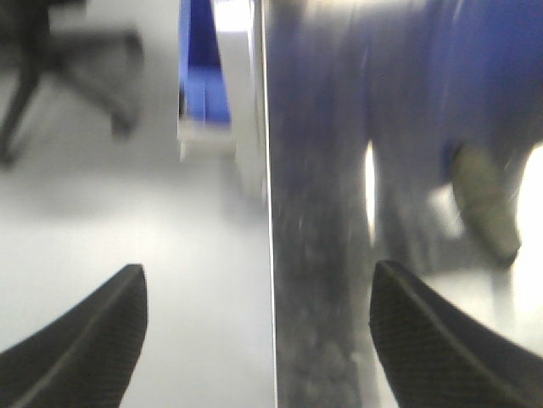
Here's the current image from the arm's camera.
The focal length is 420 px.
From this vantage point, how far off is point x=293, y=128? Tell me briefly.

Point x=293, y=128 sits 0.378 m from the camera.

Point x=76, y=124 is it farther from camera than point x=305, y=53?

yes

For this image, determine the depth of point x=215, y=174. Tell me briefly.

Point x=215, y=174 appears at a camera distance of 1.248 m.

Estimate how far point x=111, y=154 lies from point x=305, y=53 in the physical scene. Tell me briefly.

The Euclidean distance from point x=305, y=53 to point x=111, y=154 measures 0.986 m.

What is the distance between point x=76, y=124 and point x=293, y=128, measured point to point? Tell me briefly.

The estimated distance from point x=293, y=128 to point x=76, y=124 is 1.122 m.

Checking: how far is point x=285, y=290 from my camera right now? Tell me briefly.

The distance from the camera to point x=285, y=290 is 0.309 m.

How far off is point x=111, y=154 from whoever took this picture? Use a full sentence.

The distance between the camera and point x=111, y=154 comes out to 1.266 m.

